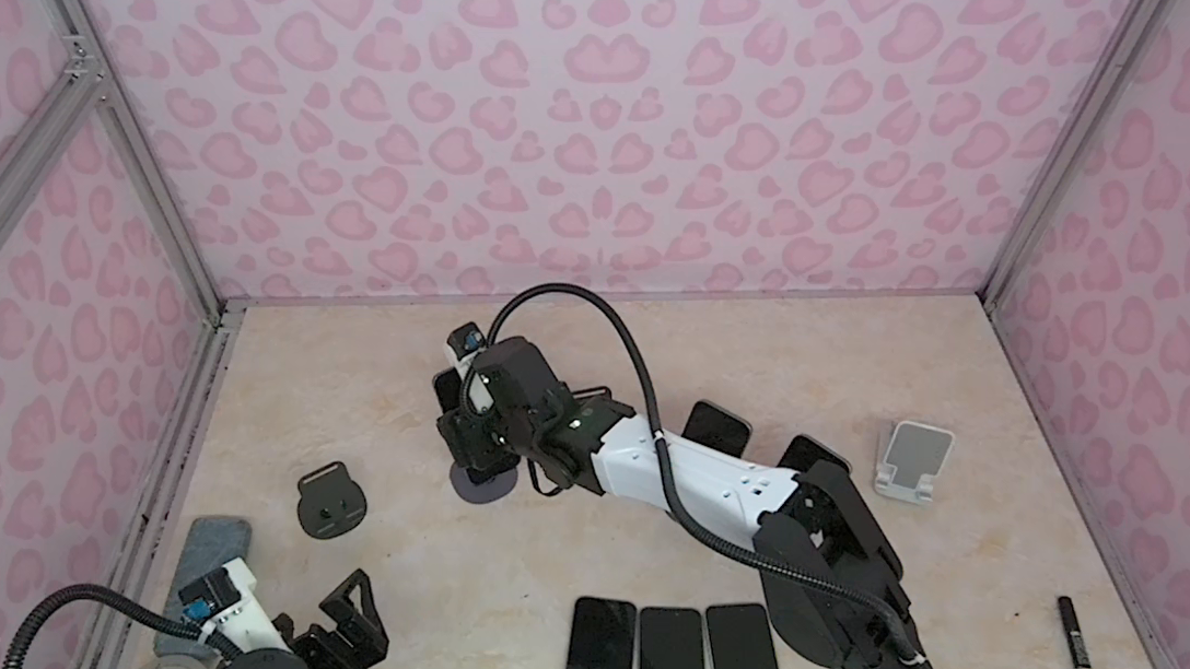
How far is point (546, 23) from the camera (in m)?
0.949
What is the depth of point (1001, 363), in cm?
116.4
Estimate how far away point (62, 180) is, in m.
0.927
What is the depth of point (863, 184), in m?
1.121
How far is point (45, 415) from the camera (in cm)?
89.4
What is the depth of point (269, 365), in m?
1.166
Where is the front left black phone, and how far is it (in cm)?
(672, 637), 89.0 cm
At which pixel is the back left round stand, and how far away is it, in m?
(494, 488), 1.007 m
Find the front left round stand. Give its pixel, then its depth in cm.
(329, 505), 96.1 cm
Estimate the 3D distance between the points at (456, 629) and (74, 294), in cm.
58.4
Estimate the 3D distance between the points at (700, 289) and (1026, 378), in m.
0.488
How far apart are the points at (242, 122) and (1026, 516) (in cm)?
109.3
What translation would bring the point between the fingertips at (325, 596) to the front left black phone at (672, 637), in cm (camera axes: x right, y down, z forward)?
33.4, 8.7, 15.0
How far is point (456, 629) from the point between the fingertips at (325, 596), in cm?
21.3
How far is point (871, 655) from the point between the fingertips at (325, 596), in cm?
46.2
